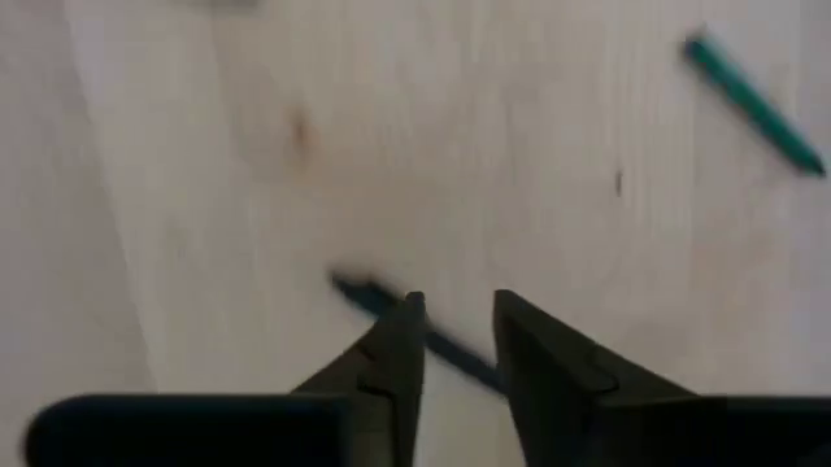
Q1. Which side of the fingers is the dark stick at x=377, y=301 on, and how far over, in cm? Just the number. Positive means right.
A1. -2.7

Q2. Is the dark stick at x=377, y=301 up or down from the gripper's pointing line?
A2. down

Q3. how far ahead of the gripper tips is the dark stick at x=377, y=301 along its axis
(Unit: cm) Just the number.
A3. 5.5

